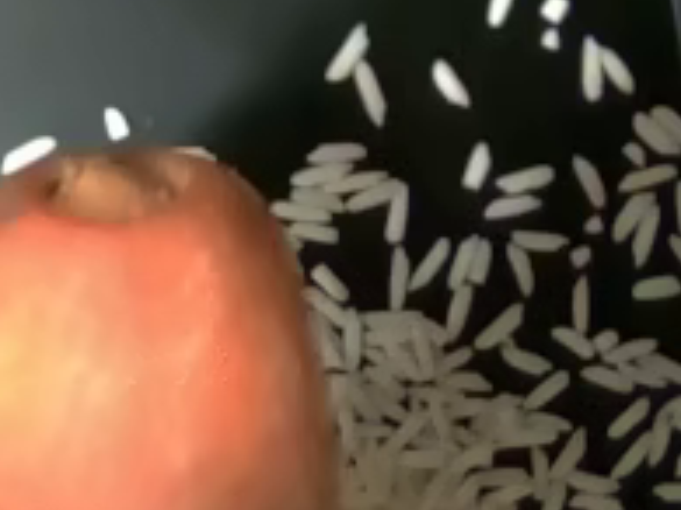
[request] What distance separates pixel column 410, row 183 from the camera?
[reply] Around 5.2 inches.
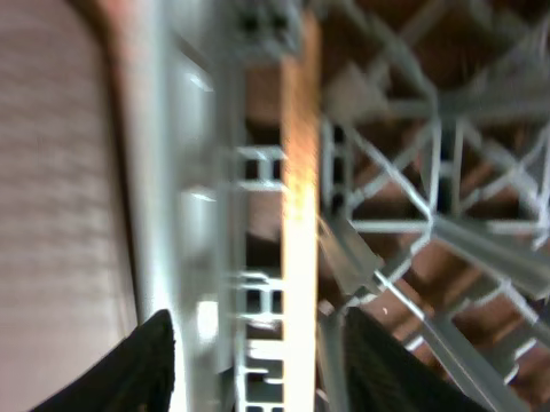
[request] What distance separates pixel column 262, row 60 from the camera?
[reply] Around 7.0 inches.
